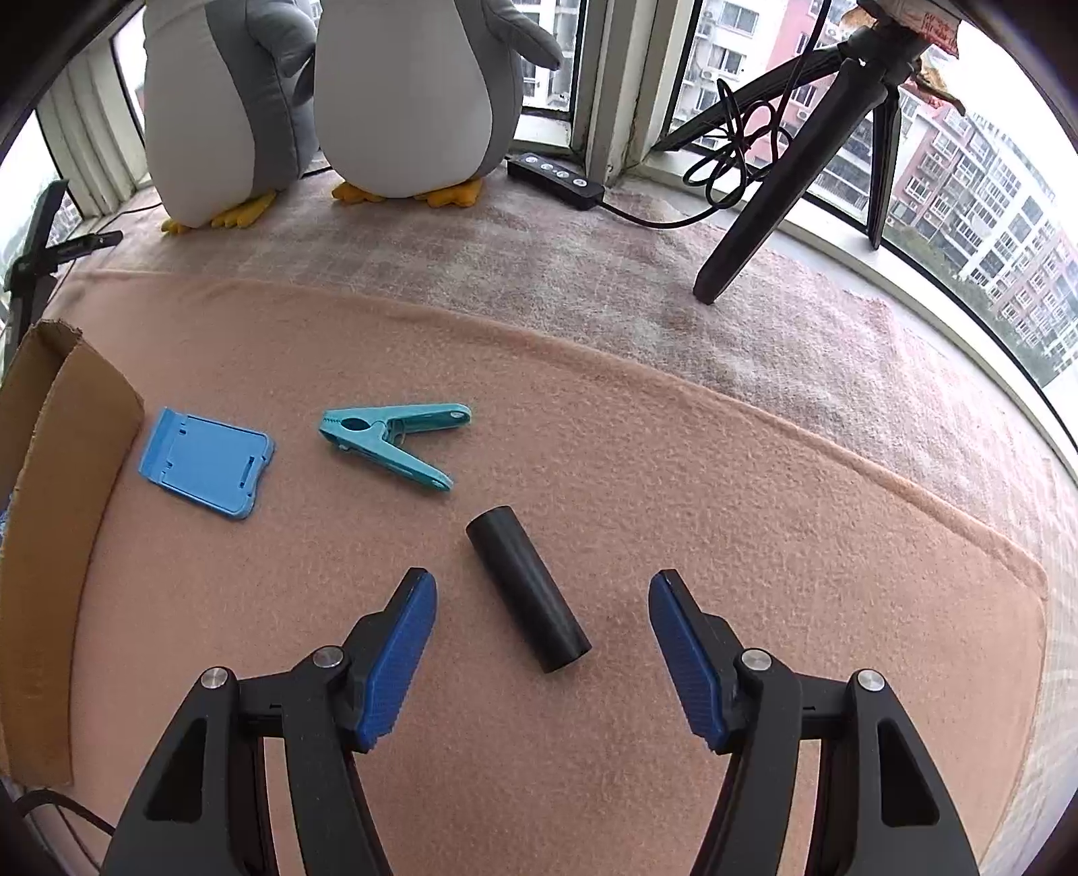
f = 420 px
width (the black cylinder seen at 526,587) - 0.016 metres
camera-to-teal clothes peg seen at 388,442 distance - 0.139 metres
camera-to-black cylinder seen at 526,587 distance - 0.116 metres
camera depth of the blue phone stand seen at 206,462 - 0.135 metres
